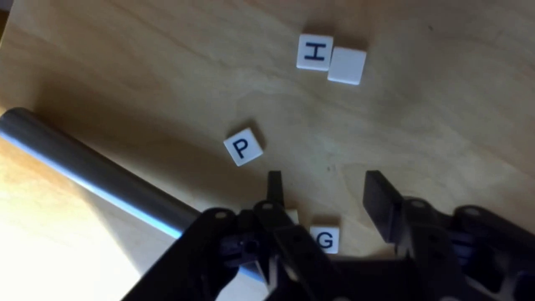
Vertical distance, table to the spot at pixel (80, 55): 0.000 m.
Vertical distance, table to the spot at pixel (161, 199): 0.022 m.
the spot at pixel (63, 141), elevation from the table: 0.018 m.
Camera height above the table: 0.186 m.
